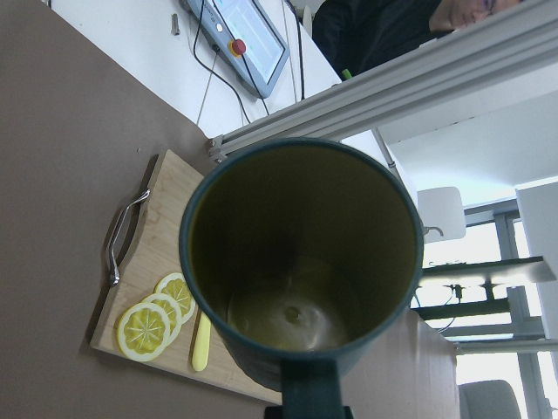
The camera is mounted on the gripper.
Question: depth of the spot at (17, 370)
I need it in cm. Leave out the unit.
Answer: 33.6

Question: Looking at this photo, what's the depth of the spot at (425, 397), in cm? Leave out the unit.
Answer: 109.7

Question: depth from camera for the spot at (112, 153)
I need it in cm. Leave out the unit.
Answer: 45.6

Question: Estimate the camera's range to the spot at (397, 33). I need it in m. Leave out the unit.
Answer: 1.540

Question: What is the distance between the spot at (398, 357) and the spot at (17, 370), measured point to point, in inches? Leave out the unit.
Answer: 34.1

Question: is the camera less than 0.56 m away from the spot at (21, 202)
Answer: Yep.

